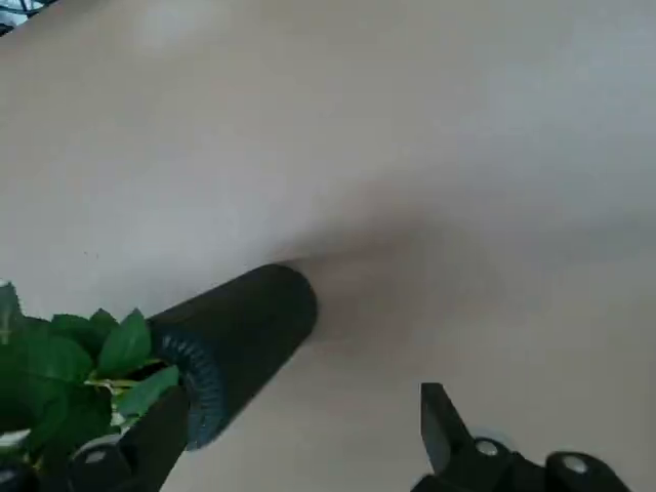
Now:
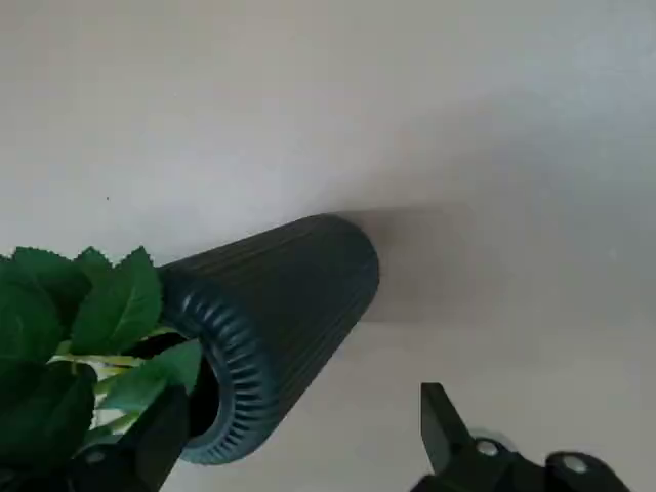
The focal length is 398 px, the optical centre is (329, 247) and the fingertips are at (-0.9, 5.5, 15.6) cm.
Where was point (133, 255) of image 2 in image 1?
[132, 315]
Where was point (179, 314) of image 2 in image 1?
[162, 349]
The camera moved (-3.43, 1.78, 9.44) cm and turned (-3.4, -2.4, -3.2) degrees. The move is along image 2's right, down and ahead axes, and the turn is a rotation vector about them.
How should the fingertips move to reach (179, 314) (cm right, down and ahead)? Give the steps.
Same point in image 1: (162, 349)
Lens distortion: small
Corrected for the turn = (162, 349) rotated by (3.4, 2.4, 3.2) degrees = (179, 314)
Shift in x = 179 − 179 = 0 px, too small to triangulate
Depth ≈ 15.1 cm
Right of the camera = (x − centre x) × depth / focal length = (179 − 329) × 15.1 / 398 = -5.7 cm
Down from the camera = (y − centre y) × depth / focal length = (314 − 247) × 15.1 / 398 = 2.5 cm
From the fingertips = (right, down, depth) − fingertips = (-5.7, 2.5, 15.1) − (-0.9, 5.5, 15.6) = (-4.8, -3.0, -0.5) cm
Between the fingers? no
